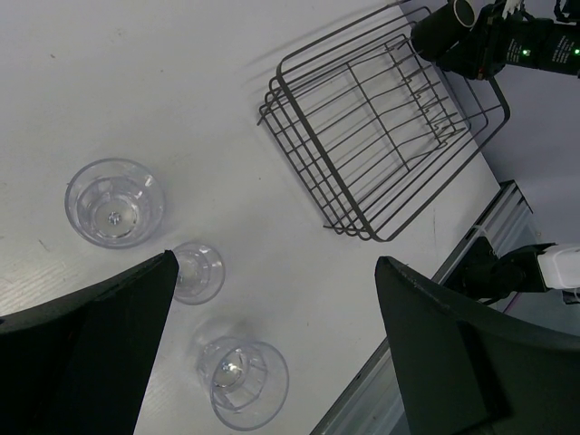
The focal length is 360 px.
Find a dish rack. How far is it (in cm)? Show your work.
Location: (372, 126)
Opposite edges: (308, 44), (443, 188)
Size in the image = √((443 - 308)² + (188 - 44)²) = 197 px
Actual size ≈ 35.4 cm
Distance from the camera = focal length × actual size / size in the image = 360 × 35.4 / 197 = 64.7 cm
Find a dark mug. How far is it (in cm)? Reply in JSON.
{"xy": [436, 33], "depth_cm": 56.1}
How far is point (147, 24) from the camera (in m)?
0.443
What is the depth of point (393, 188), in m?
0.602
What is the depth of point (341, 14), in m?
0.609
